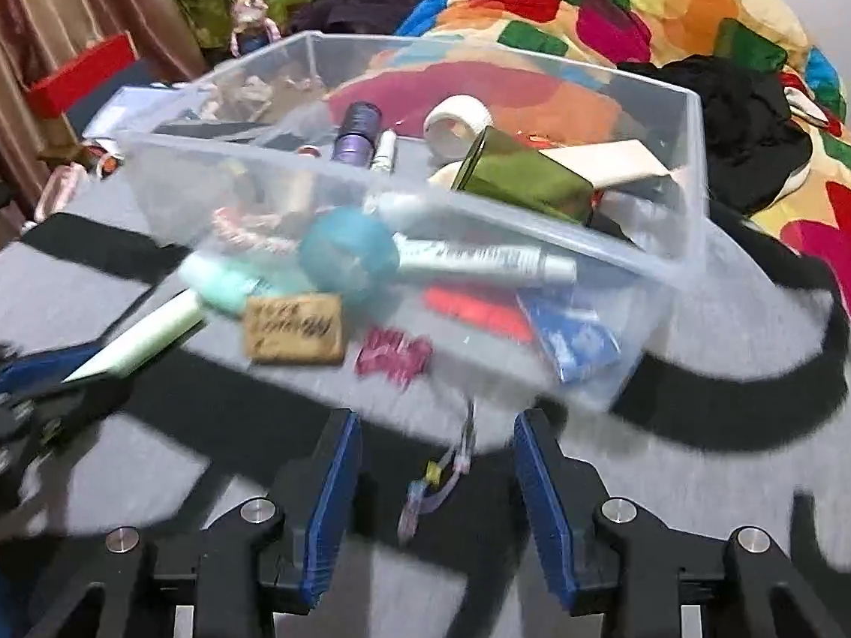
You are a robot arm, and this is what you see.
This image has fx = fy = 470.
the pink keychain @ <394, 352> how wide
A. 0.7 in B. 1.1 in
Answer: A
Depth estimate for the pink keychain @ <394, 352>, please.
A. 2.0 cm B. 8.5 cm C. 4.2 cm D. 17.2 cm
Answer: D
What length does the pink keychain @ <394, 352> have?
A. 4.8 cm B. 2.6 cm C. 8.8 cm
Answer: B
